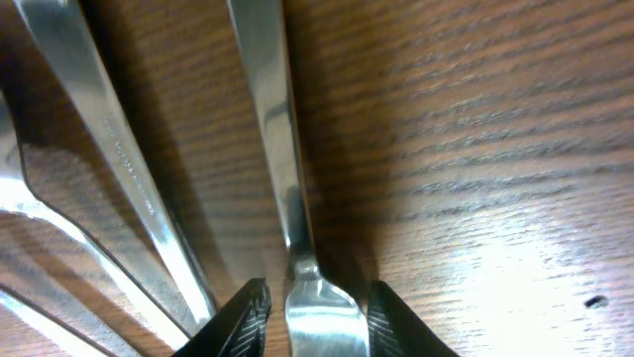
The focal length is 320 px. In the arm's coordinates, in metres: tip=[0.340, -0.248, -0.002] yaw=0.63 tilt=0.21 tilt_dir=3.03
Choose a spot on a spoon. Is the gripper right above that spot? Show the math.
Spoon: pixel (327, 323)
Spot straight below the gripper: (313, 294)
Gap right in the picture ≈ 0.005 m
Gap up in the picture ≈ -0.011 m
Picture right, in the arm's axes = (cos(yaw), sin(yaw)) = (cos(0.63), sin(0.63)) = (0.808, 0.589)
Picture up, in the arm's axes = (-sin(yaw), cos(yaw)) = (-0.589, 0.808)
Move = gap right × picture right + gap up × picture up = 0.005 × (0.808, 0.589) + (-0.011) × (-0.589, 0.808) = (0.011, -0.006) m
Goal = tip + move = (0.340, -0.248) + (0.011, -0.006) = (0.351, -0.254) m
Distance to move = √(0.011² + (-0.006)²) = 0.013 m
Lined up (within 0.02 m)? 0.013 < 0.02, so yes
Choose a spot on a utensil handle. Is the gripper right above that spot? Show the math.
Utensil handle: pixel (256, 14)
Spot straight below the gripper: (313, 294)
Gap right in the picture ≈ -0.015 m
Gap up in the picture ≈ 0.076 m
Picture right, in the arm's axes = (cos(yaw), sin(yaw)) = (cos(0.63), sin(0.63)) = (0.808, 0.589)
Picture up, in the arm's axes = (-sin(yaw), cos(yaw)) = (-0.589, 0.808)
Move = gap right × picture right + gap up × picture up = -0.015 × (0.808, 0.589) + 0.076 × (-0.589, 0.808) = (-0.057, 0.053) m
Goal = tip + move = (0.340, -0.248) + (-0.057, 0.053) = (0.283, -0.195) m
Distance to move = √((-0.057)² + 0.053²) = 0.078 m
Lined up (within 0.02 m)? 0.078 ≥ 0.02, so no
